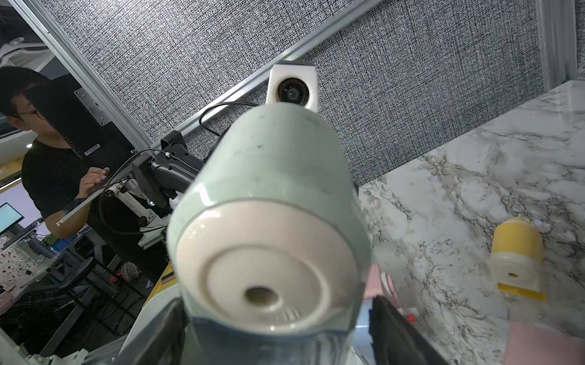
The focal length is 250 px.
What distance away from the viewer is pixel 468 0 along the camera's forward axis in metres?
0.598

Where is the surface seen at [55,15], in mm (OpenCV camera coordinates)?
(-576, -380, 547)

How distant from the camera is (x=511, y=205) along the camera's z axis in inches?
18.34

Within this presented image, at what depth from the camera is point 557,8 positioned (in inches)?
23.18

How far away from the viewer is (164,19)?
0.571m

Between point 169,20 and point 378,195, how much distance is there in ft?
2.196

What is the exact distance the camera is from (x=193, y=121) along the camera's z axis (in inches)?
25.57

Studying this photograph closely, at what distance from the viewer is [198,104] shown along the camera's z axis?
0.660 metres

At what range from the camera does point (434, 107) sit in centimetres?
70.0

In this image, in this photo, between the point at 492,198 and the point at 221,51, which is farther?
the point at 221,51

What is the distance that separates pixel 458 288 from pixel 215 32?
703 millimetres

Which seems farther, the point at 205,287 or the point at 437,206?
the point at 437,206

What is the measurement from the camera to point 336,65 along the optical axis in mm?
641

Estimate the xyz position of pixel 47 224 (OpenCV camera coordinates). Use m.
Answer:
(-0.865, 0.137, 0.819)

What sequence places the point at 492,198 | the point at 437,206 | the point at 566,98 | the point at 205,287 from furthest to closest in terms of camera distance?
the point at 566,98, the point at 437,206, the point at 492,198, the point at 205,287

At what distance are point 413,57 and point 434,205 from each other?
0.362m

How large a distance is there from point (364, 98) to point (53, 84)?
883mm

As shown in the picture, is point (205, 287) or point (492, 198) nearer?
point (205, 287)

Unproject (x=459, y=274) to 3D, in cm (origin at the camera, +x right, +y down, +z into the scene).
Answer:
(27.2, 13.9, 42.3)

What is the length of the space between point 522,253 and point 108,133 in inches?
39.80

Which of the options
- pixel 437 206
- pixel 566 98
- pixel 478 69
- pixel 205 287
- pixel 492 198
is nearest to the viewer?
pixel 205 287

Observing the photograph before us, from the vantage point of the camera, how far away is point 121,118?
0.643m

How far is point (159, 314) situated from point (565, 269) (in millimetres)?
510
